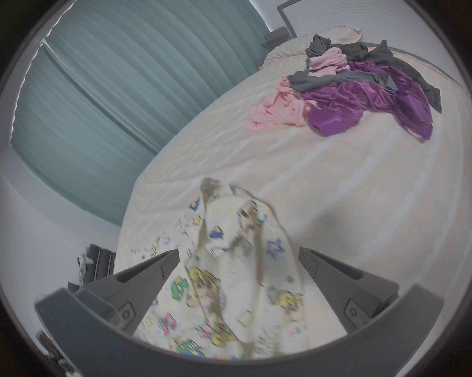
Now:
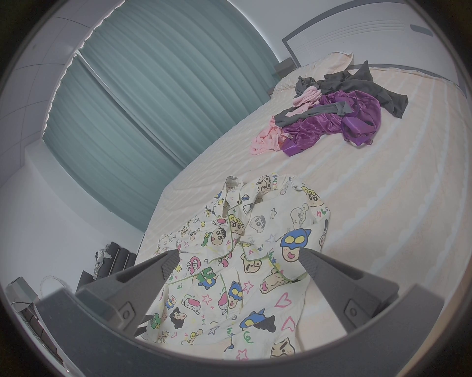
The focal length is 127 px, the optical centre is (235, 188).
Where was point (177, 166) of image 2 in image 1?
[151, 152]
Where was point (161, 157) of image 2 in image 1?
[131, 143]
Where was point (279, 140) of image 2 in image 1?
[304, 109]
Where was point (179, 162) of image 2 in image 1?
[153, 147]
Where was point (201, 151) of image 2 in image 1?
[177, 132]
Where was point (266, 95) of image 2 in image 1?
[254, 67]
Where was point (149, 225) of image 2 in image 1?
[122, 229]
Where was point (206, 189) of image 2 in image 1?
[184, 186]
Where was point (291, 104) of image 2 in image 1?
[295, 72]
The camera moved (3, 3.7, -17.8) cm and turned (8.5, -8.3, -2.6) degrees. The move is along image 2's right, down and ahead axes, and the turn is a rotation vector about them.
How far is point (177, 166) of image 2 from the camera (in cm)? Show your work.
Same point in image 1: (151, 152)
Lens distortion: too large to triangulate
Depth by eye ≈ 157.0 cm
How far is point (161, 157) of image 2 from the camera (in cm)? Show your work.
Same point in image 1: (131, 143)
Lens distortion: too large to triangulate
Depth by eye ≈ 146.5 cm
